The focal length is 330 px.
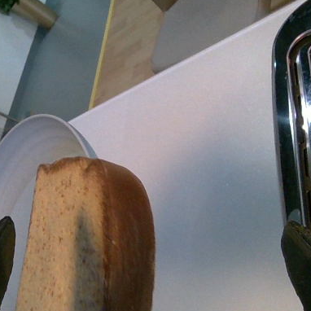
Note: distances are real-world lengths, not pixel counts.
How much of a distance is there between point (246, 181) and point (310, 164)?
0.252 meters

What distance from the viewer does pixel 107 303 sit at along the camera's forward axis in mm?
108

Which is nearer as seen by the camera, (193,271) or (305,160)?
(305,160)

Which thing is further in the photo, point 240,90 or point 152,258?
point 240,90

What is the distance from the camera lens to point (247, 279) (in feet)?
1.413

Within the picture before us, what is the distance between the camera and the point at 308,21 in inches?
11.03

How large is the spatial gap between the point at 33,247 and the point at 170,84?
586 millimetres

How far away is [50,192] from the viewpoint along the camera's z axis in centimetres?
16.6

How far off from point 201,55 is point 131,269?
2.016 feet

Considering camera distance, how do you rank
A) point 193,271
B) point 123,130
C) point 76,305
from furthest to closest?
1. point 123,130
2. point 193,271
3. point 76,305

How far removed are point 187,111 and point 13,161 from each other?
16.33 inches

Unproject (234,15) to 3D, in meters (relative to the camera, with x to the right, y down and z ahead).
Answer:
(0.252, -0.449, 1.069)

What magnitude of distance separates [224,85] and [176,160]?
6.21 inches

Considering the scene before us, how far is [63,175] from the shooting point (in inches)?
6.38

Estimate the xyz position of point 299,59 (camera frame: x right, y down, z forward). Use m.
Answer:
(0.116, -0.078, 0.276)

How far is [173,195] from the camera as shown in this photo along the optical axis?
577mm

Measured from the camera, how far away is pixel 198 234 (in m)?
0.509

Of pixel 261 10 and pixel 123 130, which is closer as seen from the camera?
pixel 123 130

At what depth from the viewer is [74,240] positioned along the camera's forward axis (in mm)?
134

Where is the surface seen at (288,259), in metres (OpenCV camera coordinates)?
(0.041, 0.032, 0.104)

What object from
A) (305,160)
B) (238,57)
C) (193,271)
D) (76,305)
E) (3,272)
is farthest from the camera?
(238,57)

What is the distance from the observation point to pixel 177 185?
1.894 ft

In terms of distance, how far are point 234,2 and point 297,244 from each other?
1149 mm
